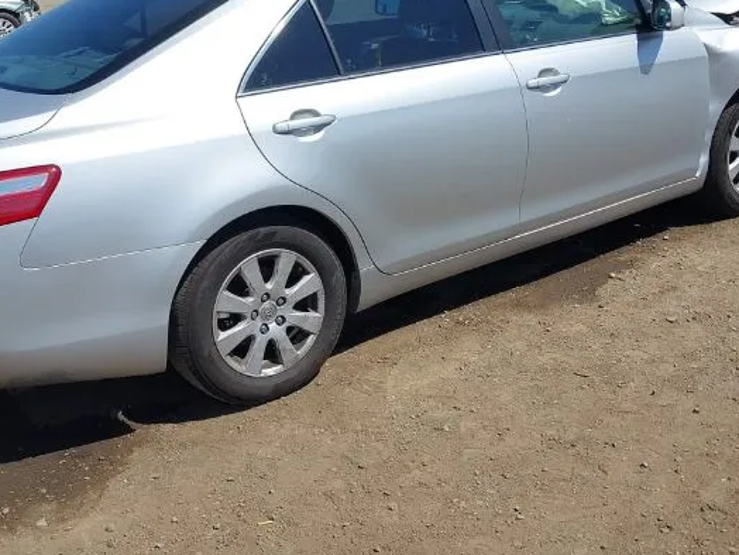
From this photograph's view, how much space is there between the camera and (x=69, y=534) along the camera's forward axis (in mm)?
3194

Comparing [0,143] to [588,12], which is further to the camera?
[588,12]

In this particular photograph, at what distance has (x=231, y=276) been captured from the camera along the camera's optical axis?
11.9ft

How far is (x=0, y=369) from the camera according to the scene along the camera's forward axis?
3316mm

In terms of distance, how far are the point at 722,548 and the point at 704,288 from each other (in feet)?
6.39

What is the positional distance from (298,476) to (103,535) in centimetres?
67

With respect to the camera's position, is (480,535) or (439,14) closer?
(480,535)

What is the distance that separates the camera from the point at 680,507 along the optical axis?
316 cm

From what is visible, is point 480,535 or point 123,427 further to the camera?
point 123,427

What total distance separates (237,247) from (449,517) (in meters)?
1.19

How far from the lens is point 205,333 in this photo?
359 cm

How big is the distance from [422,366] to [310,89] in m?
1.23

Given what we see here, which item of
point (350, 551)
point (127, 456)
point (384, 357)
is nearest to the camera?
point (350, 551)

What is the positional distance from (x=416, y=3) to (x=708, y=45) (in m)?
1.69

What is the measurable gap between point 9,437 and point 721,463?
2559mm

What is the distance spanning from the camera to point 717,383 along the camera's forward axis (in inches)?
152

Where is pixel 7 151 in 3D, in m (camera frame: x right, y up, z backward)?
(-1.16, 0.40, -3.17)

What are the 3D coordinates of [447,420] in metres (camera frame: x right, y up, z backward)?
(0.29, -0.53, -3.74)

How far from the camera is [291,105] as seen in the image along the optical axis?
3.69 m

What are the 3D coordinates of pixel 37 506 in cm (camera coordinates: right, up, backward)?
(-112, -77, -335)

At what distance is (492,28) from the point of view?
4314mm

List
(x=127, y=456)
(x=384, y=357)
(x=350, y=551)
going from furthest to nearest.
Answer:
(x=384, y=357)
(x=127, y=456)
(x=350, y=551)

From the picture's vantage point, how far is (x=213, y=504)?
332cm
